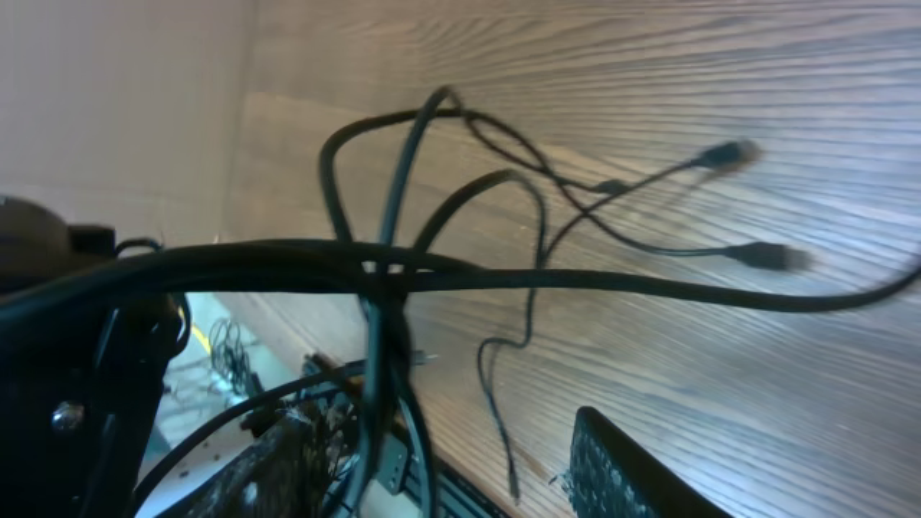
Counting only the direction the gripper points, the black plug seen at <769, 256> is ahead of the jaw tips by 9 inches.
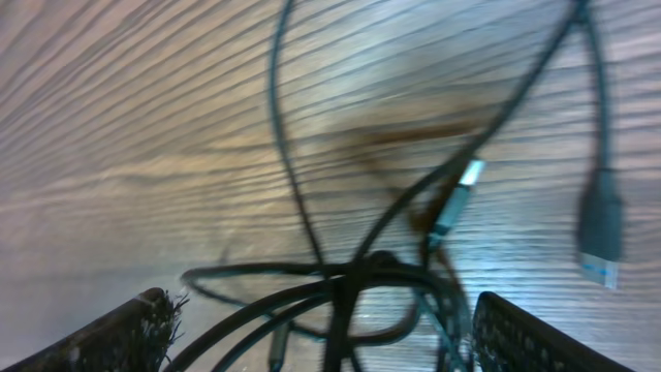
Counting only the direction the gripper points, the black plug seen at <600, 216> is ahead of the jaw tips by 2 inches.
